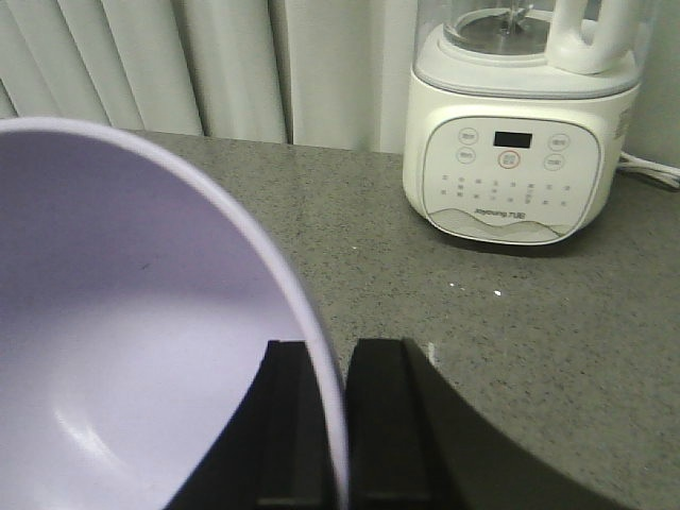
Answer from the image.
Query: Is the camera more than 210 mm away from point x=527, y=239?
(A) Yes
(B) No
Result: A
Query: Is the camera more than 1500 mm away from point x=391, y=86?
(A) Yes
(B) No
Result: B
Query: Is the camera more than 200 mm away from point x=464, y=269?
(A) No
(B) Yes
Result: B
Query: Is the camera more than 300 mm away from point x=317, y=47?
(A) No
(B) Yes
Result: B
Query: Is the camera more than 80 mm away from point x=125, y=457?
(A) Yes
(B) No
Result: A
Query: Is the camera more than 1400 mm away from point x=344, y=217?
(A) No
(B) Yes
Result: A
